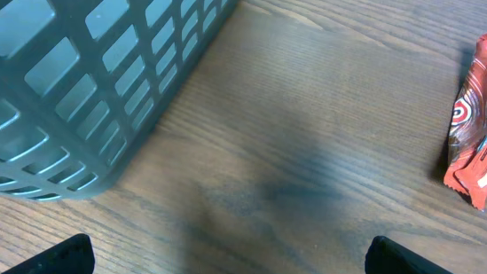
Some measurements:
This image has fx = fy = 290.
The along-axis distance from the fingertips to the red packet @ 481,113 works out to 6.2 in.
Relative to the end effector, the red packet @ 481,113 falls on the right.
